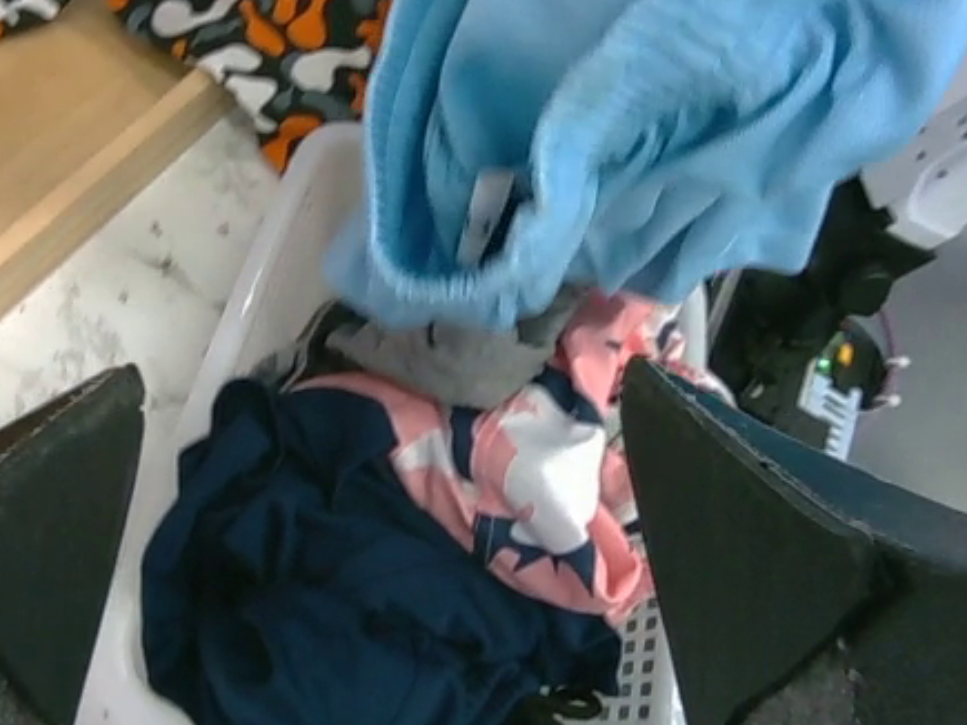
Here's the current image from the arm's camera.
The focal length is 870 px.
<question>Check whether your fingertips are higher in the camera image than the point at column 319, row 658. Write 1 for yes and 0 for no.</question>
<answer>1</answer>
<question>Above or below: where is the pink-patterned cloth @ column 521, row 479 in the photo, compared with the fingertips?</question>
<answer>below</answer>
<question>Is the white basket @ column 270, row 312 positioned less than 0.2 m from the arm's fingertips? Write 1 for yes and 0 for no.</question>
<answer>0</answer>
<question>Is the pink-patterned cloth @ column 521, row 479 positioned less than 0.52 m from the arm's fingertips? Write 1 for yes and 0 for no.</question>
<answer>1</answer>
